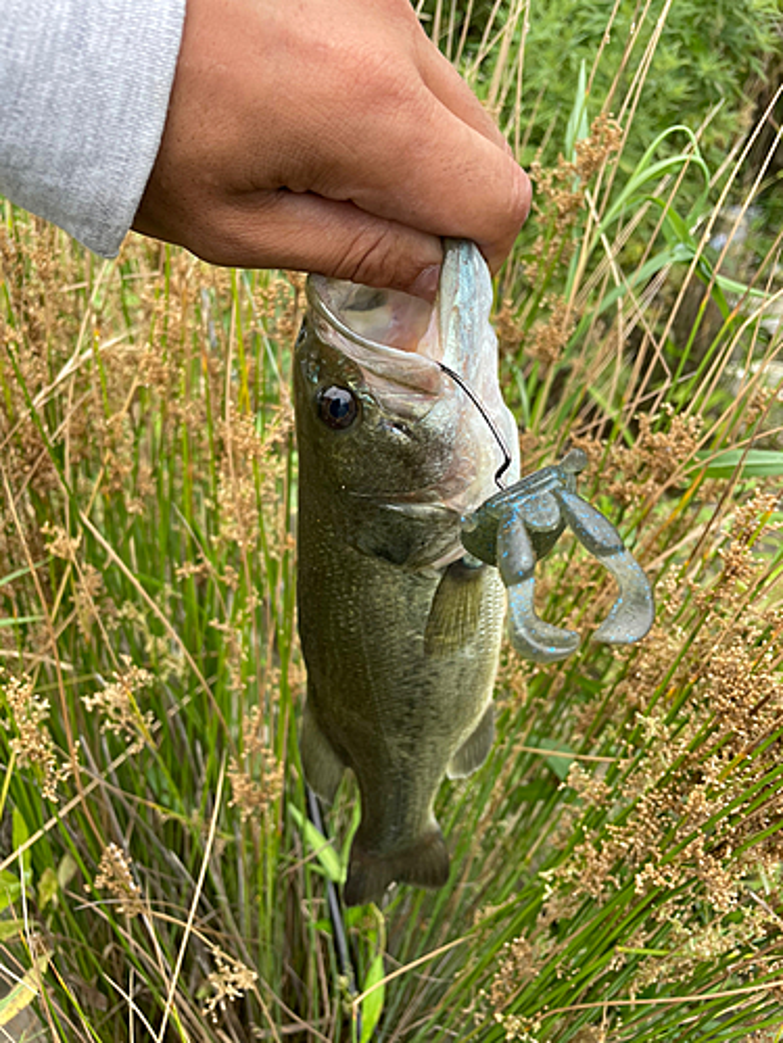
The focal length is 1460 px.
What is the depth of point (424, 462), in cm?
58.2
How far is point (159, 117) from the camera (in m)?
0.47
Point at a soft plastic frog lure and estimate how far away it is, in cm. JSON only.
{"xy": [533, 539], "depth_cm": 50.0}
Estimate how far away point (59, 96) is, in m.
0.46
